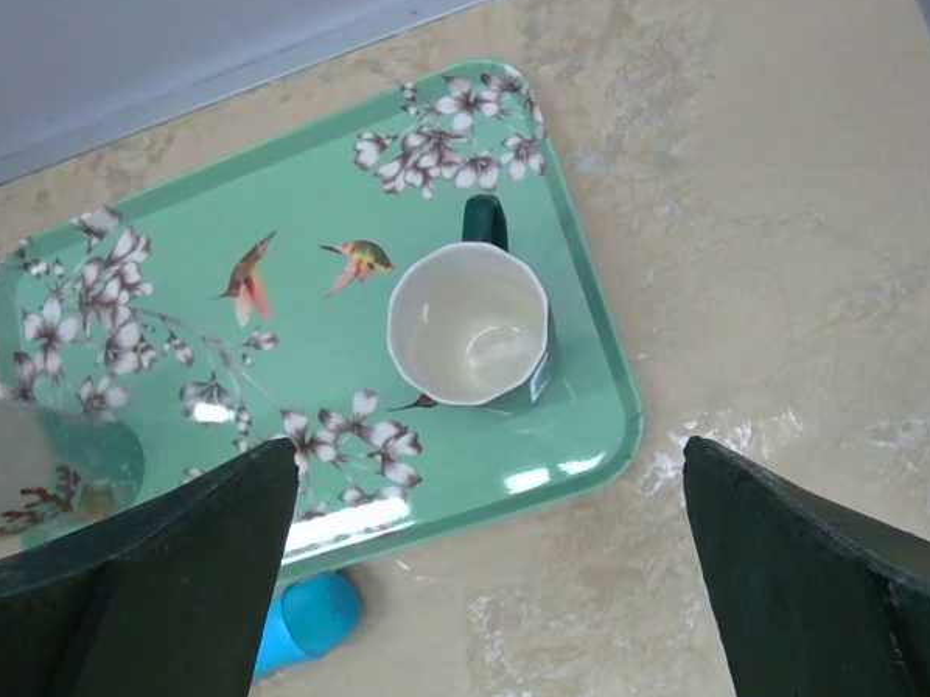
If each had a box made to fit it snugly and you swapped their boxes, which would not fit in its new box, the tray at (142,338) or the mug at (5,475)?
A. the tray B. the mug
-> A
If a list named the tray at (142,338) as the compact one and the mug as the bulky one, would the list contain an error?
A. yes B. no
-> A
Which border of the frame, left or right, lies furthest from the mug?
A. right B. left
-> A
